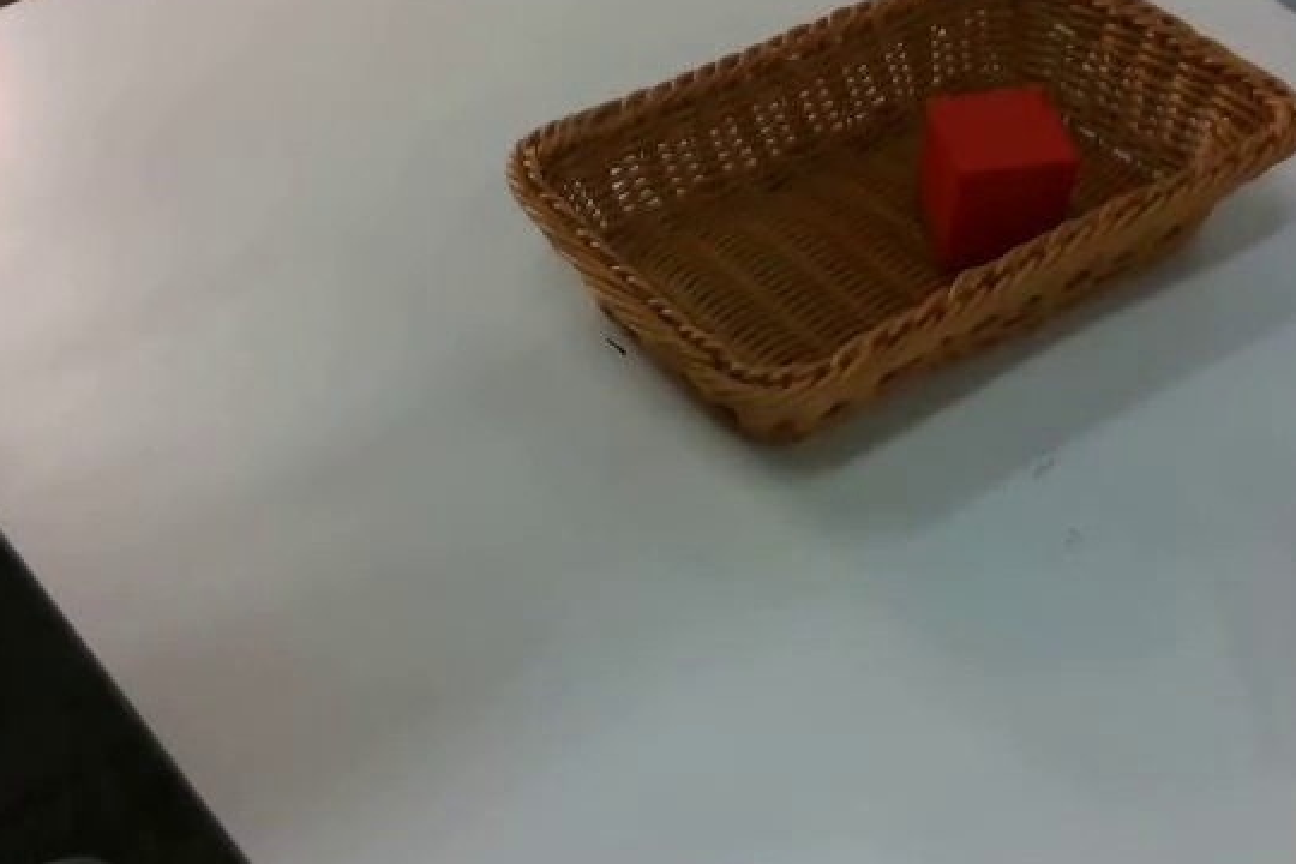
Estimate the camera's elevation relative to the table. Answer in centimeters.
approximately 38.9 centimeters
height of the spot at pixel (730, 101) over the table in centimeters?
approximately 5.4 centimeters
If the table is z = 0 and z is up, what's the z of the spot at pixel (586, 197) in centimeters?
approximately 4.0 centimeters
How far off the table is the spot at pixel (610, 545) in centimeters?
approximately 0.0 centimeters
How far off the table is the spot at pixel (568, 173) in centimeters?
approximately 5.2 centimeters
